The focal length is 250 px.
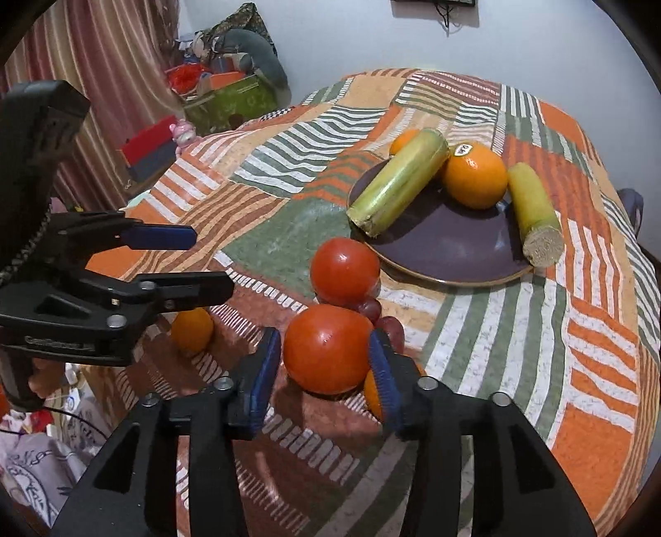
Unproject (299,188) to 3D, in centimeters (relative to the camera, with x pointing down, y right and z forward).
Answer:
(-10.1, -2.8, 29.3)

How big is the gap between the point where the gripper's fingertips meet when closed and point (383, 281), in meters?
0.075

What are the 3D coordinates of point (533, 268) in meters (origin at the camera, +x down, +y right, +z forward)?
(-0.004, 0.169, 0.153)

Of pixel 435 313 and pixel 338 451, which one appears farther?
pixel 435 313

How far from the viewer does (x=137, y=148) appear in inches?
28.25

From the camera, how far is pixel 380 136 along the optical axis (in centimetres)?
35.3

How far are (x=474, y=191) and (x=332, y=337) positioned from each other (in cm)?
17.4

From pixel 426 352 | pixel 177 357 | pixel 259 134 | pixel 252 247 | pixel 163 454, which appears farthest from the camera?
pixel 259 134

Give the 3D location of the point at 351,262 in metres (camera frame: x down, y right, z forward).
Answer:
(-0.007, 0.017, 0.153)

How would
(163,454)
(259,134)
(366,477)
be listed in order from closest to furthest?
(163,454), (366,477), (259,134)

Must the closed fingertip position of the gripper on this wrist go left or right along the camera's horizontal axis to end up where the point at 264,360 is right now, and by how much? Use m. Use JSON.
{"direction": "left", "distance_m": 0.023}

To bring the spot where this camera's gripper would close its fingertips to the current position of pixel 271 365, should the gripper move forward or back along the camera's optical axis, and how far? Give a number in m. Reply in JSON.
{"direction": "back", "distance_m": 0.035}

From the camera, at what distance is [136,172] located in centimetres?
76.2

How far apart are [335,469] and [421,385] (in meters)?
0.069

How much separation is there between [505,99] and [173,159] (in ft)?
3.710

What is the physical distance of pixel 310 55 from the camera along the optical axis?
3.500 ft

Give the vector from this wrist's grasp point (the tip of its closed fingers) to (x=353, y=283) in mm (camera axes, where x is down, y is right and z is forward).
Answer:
(-30, 17, 23)

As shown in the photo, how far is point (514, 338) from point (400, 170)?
14.7 centimetres

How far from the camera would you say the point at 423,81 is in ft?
1.285

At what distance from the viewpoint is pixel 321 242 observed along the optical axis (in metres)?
0.216

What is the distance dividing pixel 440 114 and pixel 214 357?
1.603 feet

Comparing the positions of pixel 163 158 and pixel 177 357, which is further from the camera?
pixel 163 158

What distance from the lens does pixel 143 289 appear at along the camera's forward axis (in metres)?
0.087

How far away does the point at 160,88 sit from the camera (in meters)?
1.062

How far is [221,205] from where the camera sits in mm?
288

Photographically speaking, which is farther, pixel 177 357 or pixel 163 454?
pixel 177 357
